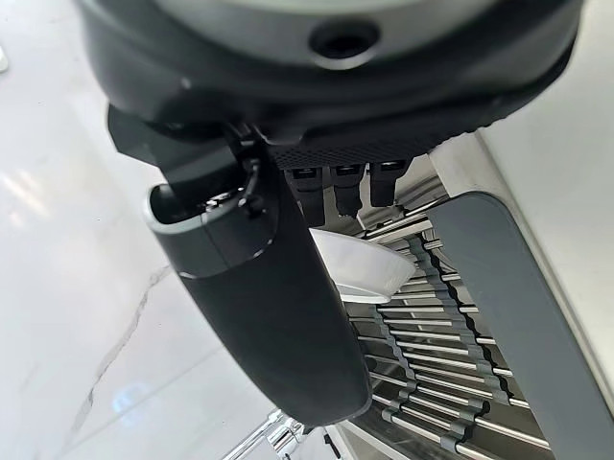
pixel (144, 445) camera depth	15.6in
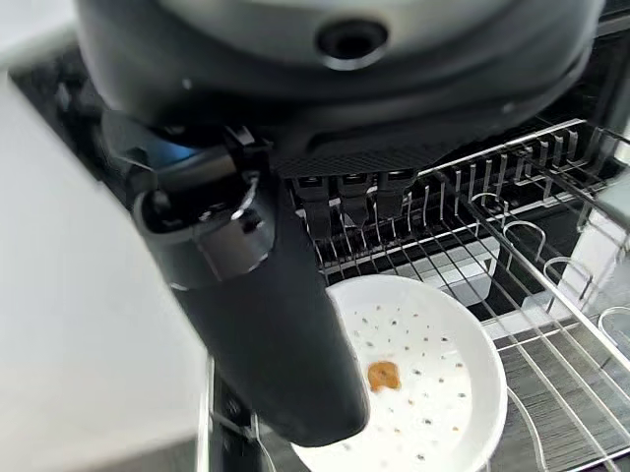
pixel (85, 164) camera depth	9.2in
